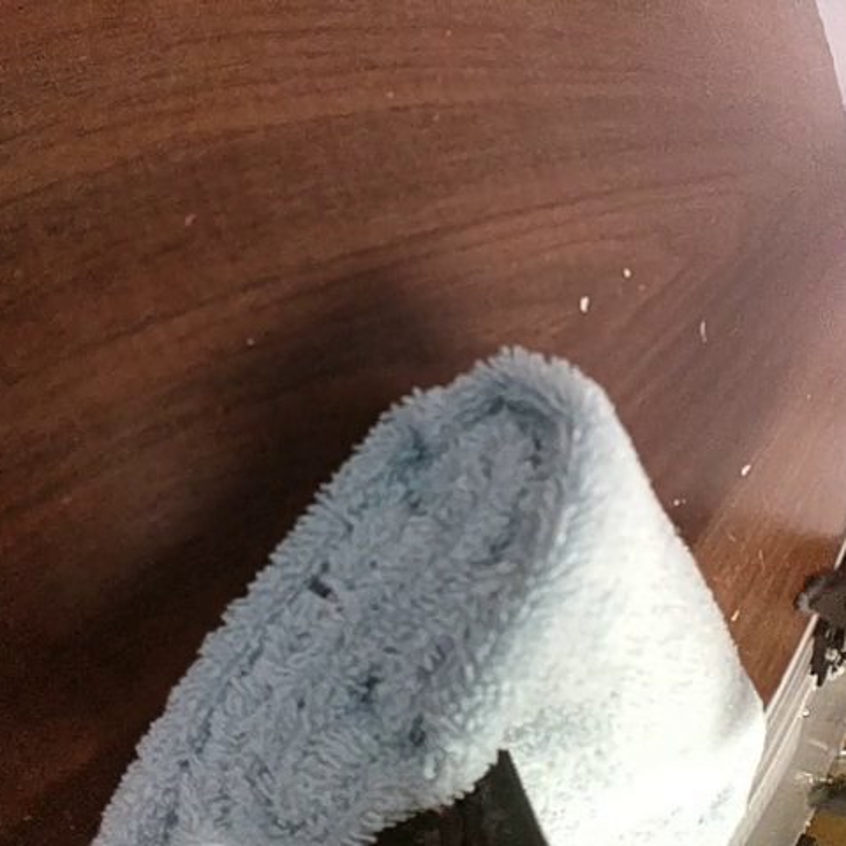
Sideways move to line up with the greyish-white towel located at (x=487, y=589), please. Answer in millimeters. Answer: Right by 3 millimetres.
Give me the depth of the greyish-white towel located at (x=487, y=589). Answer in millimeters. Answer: 68 millimetres.
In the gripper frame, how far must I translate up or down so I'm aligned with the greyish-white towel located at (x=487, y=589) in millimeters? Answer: Up by 43 millimetres.
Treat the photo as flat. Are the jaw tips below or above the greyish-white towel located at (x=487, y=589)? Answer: Below.
